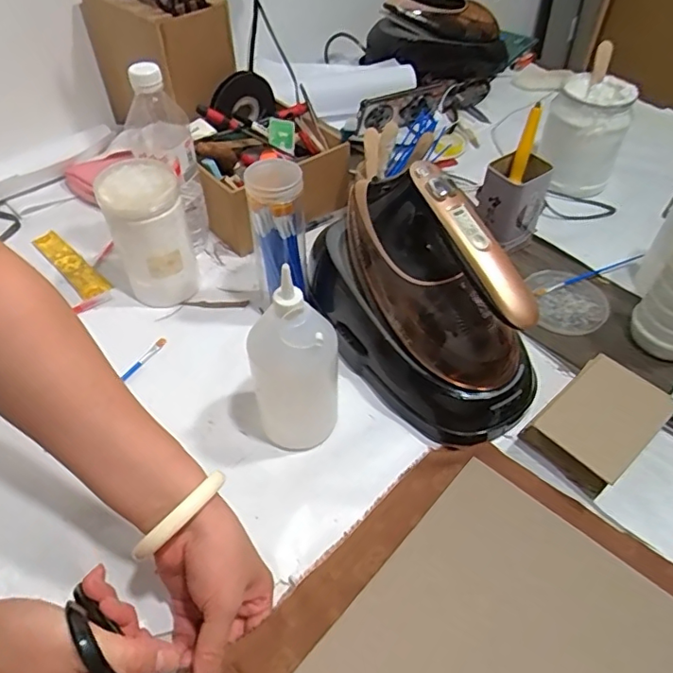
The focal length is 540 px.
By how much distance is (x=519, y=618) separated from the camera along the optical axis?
0.440 m

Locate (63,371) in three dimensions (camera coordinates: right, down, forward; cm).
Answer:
(-18.7, 2.4, 37.0)

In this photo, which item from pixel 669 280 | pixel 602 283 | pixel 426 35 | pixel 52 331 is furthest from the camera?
pixel 426 35

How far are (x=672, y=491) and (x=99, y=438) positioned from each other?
50.6 centimetres

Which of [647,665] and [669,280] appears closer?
[647,665]

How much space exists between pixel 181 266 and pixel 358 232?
21.7 cm

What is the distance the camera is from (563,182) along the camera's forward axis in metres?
0.837

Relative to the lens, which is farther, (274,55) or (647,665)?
(274,55)

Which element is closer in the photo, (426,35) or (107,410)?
(107,410)

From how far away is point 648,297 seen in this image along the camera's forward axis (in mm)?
613

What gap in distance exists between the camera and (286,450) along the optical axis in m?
0.536

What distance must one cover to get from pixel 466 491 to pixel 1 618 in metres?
0.371

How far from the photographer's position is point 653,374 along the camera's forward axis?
61.7 centimetres

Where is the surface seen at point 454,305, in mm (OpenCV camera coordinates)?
(113, -30, 518)

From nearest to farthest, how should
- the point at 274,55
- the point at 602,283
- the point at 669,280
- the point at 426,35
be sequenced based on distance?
1. the point at 669,280
2. the point at 602,283
3. the point at 274,55
4. the point at 426,35

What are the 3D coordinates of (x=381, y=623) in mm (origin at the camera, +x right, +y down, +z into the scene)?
(36, 232, 436)

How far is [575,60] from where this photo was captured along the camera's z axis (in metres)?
1.527

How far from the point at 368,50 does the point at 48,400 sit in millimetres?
956

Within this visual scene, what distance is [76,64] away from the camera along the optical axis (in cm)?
81.2

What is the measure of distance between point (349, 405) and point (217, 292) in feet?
0.777

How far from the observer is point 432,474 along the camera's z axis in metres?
0.515

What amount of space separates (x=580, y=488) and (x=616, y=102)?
23.00 inches

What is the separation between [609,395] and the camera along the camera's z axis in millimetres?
552
